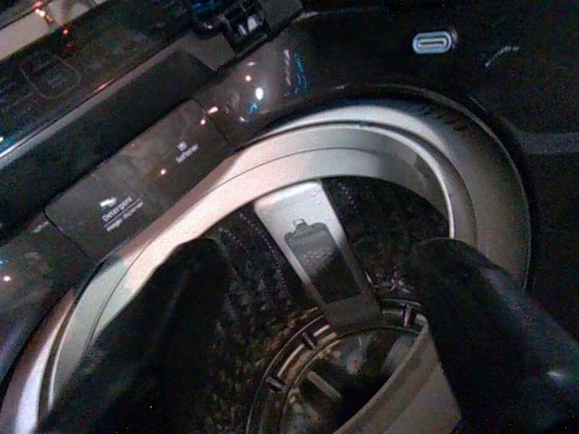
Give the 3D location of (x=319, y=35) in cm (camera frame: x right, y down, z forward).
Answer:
(2.8, -18.9, 37.2)

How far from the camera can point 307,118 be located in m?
0.429

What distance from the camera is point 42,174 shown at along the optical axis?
0.310m

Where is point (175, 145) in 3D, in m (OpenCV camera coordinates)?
(-0.119, -0.077, 0.373)

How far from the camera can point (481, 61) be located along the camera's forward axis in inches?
10.44

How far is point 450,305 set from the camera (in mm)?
77

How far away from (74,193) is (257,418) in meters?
0.557

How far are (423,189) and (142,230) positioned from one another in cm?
29.4

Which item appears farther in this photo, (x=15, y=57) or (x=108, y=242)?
(x=108, y=242)

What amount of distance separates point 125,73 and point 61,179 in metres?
0.109

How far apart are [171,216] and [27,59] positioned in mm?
201

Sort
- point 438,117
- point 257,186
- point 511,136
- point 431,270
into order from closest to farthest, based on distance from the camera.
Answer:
point 431,270
point 511,136
point 438,117
point 257,186

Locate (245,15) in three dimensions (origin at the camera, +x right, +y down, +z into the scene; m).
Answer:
(-0.045, -0.197, 0.349)

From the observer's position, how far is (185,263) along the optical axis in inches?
3.24

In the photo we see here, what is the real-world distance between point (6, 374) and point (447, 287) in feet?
1.310

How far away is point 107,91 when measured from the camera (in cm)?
31.4

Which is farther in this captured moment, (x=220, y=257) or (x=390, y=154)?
(x=390, y=154)

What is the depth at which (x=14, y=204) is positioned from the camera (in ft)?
1.001

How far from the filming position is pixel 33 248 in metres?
0.330

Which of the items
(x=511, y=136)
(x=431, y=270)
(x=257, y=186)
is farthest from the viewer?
(x=257, y=186)

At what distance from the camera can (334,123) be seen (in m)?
0.417

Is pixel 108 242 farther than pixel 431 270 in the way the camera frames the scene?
Yes

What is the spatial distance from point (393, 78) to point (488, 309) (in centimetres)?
31.1
